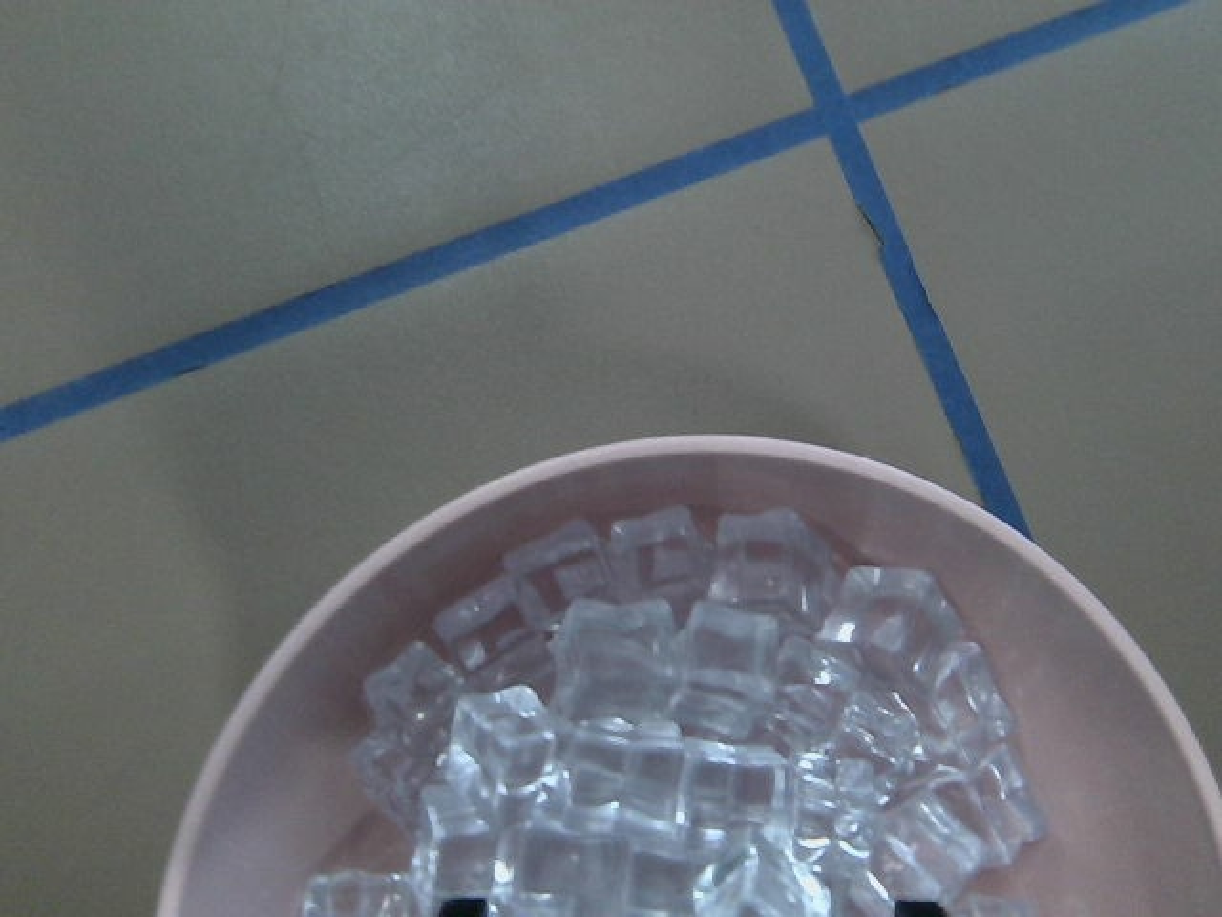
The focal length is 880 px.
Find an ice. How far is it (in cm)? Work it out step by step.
Pixel: (728, 644)
Edges: (719, 738), (732, 609)
Size in the image = √((732 − 719)² + (738 − 609)²) = 130 px
Actual size ≈ 2.9 cm
Depth = focal length × actual size ÷ size in the image = 880 × 2.9 ÷ 130 = 19.6 cm
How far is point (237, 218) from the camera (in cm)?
26.6
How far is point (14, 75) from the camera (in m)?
0.268
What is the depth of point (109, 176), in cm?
26.6
